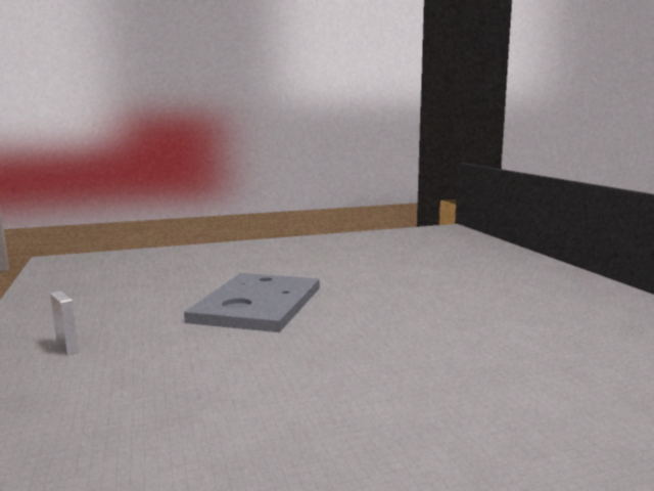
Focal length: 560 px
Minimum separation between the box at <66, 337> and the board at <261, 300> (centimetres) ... 15.7
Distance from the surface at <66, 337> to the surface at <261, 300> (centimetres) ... 28.9
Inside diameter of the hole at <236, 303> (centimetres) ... 4.8
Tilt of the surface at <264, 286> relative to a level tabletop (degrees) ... 2
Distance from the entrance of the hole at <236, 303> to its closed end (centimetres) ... 0.8
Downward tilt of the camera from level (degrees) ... 14
